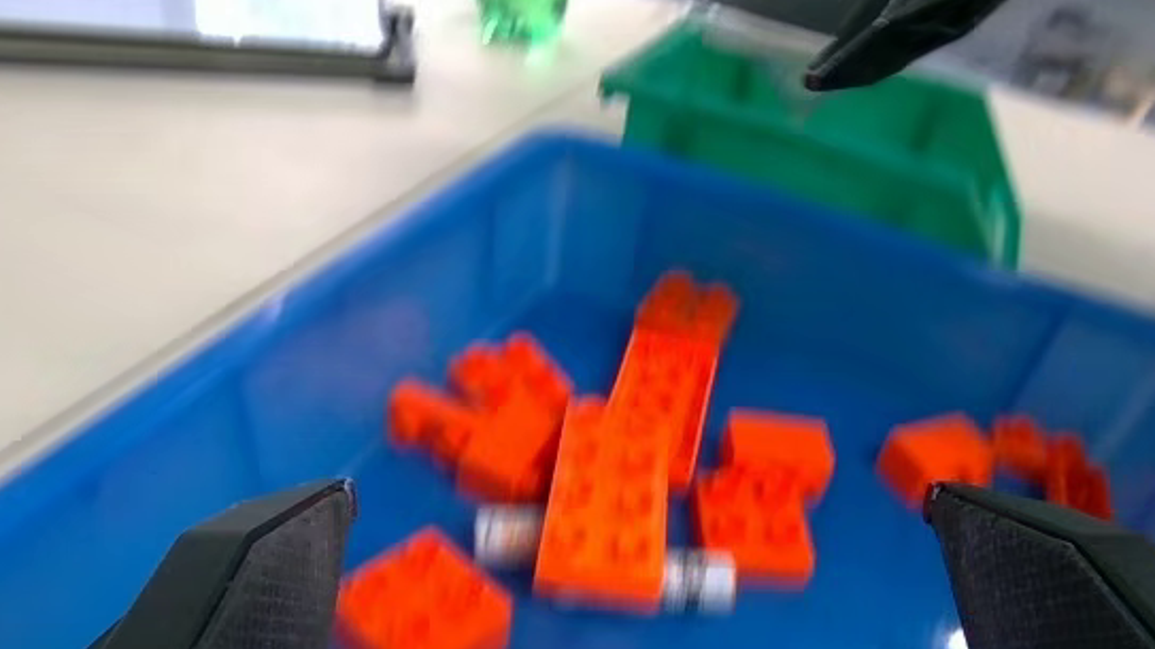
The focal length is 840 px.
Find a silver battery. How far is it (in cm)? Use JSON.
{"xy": [700, 577], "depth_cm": 21.6}
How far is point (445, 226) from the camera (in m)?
0.25
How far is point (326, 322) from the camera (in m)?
0.21
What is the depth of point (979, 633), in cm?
9.1
